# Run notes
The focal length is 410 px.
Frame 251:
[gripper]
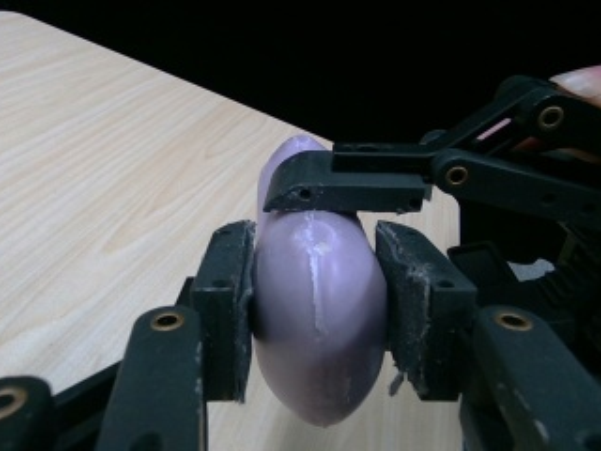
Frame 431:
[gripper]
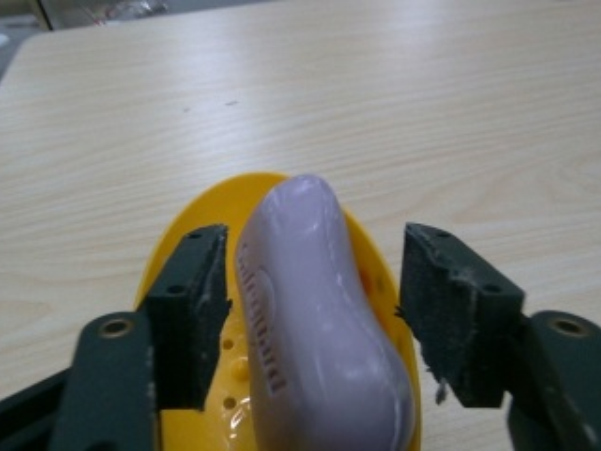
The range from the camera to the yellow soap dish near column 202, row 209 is 142mm.
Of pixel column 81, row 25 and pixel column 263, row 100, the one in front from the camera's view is pixel column 263, row 100.
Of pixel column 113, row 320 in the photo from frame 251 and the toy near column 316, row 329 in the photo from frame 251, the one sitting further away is pixel column 113, row 320 in the photo from frame 251.
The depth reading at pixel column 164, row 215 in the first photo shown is 316mm.
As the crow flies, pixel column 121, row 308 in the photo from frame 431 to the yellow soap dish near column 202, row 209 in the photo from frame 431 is 74mm.
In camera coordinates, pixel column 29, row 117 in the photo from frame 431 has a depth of 290mm.
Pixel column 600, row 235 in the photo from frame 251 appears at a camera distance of 121mm.
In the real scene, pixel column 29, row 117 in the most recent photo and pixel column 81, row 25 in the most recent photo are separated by 1778mm, point to point.
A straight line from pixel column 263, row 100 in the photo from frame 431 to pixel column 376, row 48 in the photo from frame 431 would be 130mm long.
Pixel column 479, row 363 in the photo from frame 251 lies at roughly 66mm from the camera.
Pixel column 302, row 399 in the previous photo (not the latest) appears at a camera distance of 82mm.
